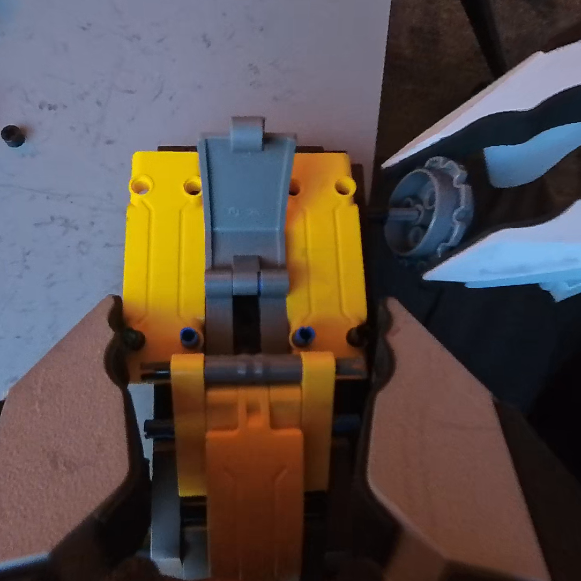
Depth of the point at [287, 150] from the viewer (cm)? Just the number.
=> 12.8
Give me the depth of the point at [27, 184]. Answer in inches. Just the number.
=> 6.5
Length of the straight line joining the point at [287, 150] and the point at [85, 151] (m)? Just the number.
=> 0.094
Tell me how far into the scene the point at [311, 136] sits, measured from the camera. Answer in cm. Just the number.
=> 18.8
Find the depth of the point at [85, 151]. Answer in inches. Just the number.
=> 6.8
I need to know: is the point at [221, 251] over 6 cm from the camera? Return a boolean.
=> true
